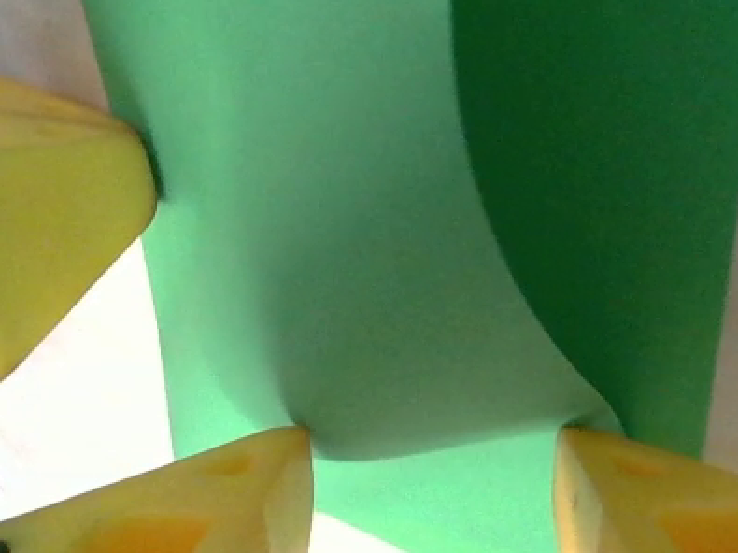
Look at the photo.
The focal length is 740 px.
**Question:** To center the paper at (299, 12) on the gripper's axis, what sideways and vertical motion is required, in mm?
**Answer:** 17 millimetres to the left, 52 millimetres up.

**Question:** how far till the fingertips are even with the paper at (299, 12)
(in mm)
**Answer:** 24 millimetres.

